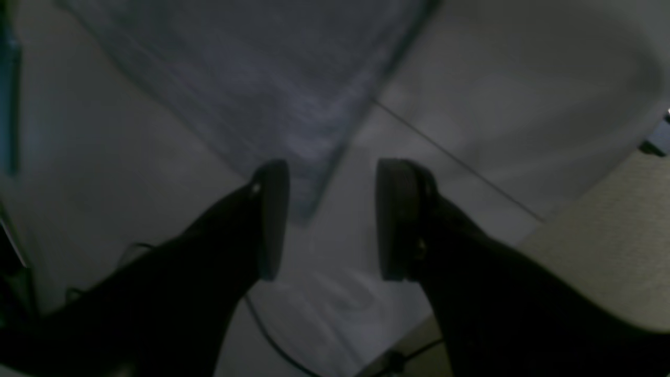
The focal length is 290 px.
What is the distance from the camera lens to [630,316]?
2.358 feet

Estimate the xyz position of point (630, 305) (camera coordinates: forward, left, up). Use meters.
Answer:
(0.712, -0.741, -0.290)

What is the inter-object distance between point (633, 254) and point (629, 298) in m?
0.123

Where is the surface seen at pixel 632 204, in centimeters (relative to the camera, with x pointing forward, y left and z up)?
(65.5, -68.4, -3.0)

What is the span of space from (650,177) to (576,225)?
0.589 ft

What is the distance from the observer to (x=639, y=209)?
2.140 feet

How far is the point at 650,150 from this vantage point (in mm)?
599

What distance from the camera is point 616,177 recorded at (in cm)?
65.6

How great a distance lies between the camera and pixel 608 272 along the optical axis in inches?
28.16

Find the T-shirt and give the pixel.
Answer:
(252, 94)

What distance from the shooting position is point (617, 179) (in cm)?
65.7

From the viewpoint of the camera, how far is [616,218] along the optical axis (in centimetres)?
67.7

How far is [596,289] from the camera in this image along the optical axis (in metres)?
0.738

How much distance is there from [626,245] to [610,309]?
0.187 metres
